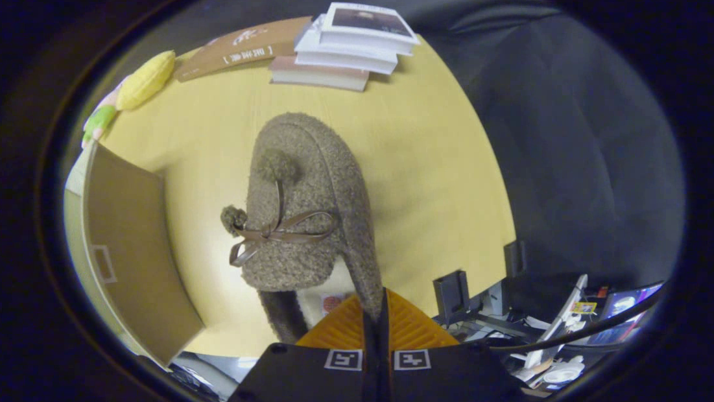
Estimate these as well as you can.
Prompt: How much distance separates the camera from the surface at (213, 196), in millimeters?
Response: 242 millimeters.

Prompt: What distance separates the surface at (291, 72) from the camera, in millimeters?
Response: 273 millimeters or so.

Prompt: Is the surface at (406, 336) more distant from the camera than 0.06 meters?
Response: yes

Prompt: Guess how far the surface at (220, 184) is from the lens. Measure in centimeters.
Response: That's 24.7 centimeters.

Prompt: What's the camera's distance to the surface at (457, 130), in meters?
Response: 0.362 meters.

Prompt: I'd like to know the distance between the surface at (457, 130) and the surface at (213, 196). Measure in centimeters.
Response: ~43.4 centimeters

